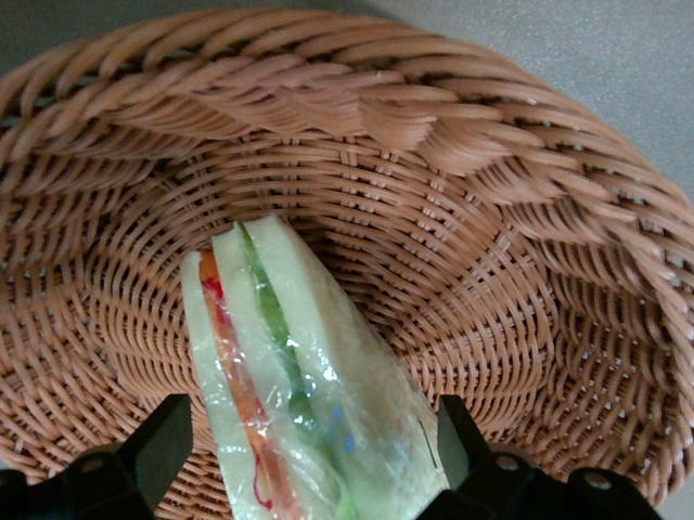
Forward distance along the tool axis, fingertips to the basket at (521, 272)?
approx. 0.7 cm
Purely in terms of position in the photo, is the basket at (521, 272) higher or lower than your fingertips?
higher
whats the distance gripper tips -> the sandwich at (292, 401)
approx. 4.0 cm
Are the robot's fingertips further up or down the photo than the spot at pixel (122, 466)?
up
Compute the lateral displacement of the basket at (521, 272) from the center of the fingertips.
right by 7.9 cm
